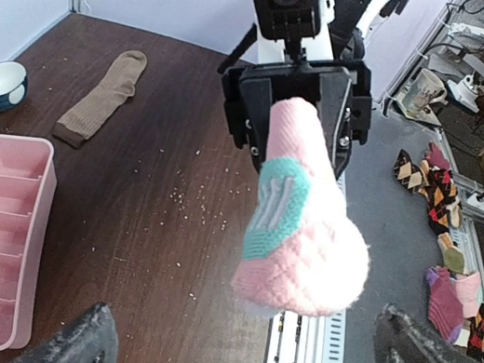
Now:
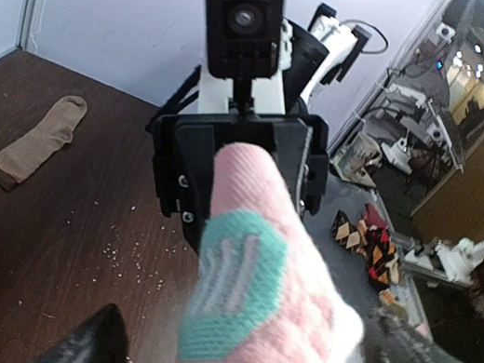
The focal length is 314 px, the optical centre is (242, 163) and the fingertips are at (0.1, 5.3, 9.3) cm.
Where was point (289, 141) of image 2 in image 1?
[332, 90]
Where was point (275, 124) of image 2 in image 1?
[321, 74]
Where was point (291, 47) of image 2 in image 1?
[334, 0]
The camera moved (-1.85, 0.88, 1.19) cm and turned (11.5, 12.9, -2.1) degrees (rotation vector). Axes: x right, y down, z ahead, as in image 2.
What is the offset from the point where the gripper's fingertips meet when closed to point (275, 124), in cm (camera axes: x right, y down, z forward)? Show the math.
Same point in image 1: (321, 74)
Lens distortion: too large to triangulate
Estimated depth ≈ 15.7 cm
Right of the camera = (x - centre x) × depth / focal length = (275 - 242) × 15.7 / 314 = 1.7 cm
Down from the camera = (y - centre y) × depth / focal length = (124 - 163) × 15.7 / 314 = -1.9 cm
Offset = (right, down, depth) - fingertips = (1.7, -1.9, 15.7) - (0.1, 5.3, 9.3) = (1.6, -7.2, 6.4) cm
If I closed now, would that point be between the fingertips? no
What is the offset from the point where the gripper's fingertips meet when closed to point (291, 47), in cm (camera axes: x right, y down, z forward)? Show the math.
Same point in image 1: (334, 0)
Lens distortion: too large to triangulate
Estimated depth ≈ 22.2 cm
Right of the camera ≈ 3.7 cm
Down from the camera ≈ -8.8 cm
Offset = (right, down, depth) - fingertips = (3.7, -8.8, 22.2) - (0.1, 5.3, 9.3) = (3.6, -14.1, 12.9) cm
If I closed now, would that point be between the fingertips? no
